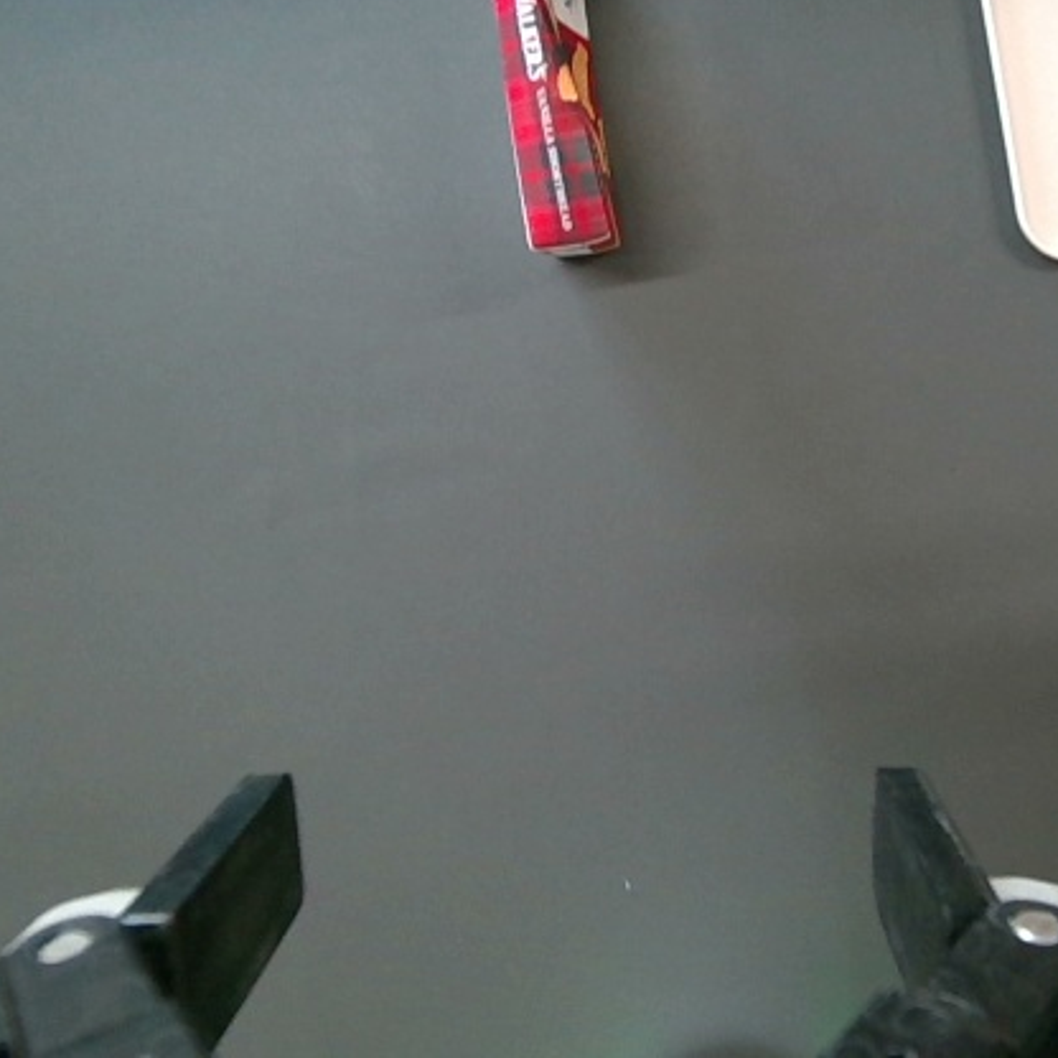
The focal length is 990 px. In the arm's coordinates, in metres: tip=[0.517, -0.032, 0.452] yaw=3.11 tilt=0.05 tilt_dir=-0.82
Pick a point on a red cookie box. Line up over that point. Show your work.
Red cookie box: at (550, 57)
Going straight down, the gripper lands at: (652, 452)
Error right in the picture ≈ -0.042 m
Error up in the picture ≈ 0.204 m
Picture right, in the arm's axes = (cos(yaw), sin(yaw)) = (cos(3.11), sin(3.11)) = (-1.000, 0.032)
Picture up, in the arm's axes = (-sin(yaw), cos(yaw)) = (-0.032, -1.000)
Move = error right · picture right + error up · picture up = -0.042 · (-1.000, 0.032) + 0.204 · (-0.032, -1.000) = (0.035, -0.205) m
New position = tip + move = (0.517, -0.032) + (0.035, -0.205) = (0.552, -0.237) m
Length of the move = √(0.035² + (-0.205)²) = 0.208 m
Lined up already (within 0.02 m)? 0.208 ≥ 0.02, so no
